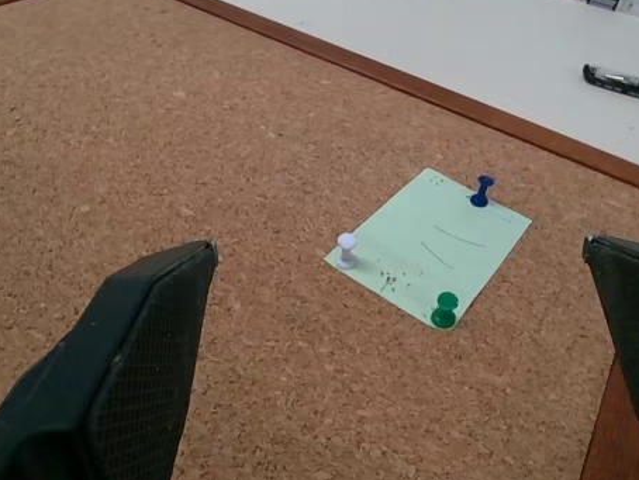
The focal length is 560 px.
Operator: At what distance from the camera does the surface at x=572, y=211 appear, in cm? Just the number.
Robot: 22.5
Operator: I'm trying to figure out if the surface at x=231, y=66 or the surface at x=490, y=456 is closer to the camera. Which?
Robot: surface at x=490, y=456
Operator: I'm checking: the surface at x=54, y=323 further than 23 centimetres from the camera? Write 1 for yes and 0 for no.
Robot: 0
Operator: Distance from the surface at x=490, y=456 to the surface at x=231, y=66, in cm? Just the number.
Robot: 22.3
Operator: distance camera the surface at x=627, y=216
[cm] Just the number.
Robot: 22.6
